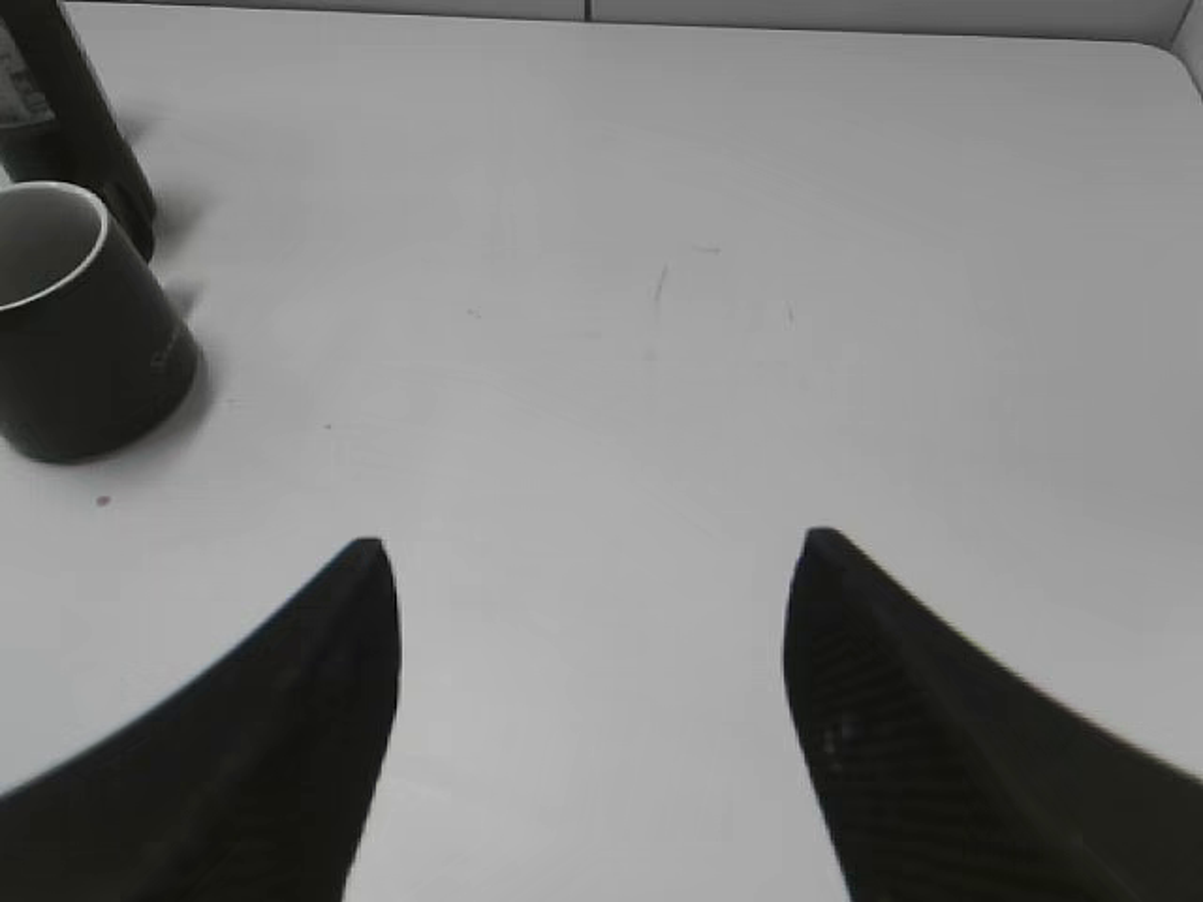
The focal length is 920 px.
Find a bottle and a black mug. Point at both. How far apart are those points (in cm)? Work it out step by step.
Bottle: pixel (61, 136), depth ≈ 45.5 cm
Black mug: pixel (98, 356), depth ≈ 37.7 cm
Difference in the image plane ≈ 12.8 cm
Depth difference = 45.5 − 37.7 = 7.8 cm
Straight-line distance = √(difference in the image plane² + depth difference²) = √(12.8² + 7.8²) = 15.0 cm
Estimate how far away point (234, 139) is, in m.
0.564
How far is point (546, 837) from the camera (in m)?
0.308
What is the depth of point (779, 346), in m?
0.444
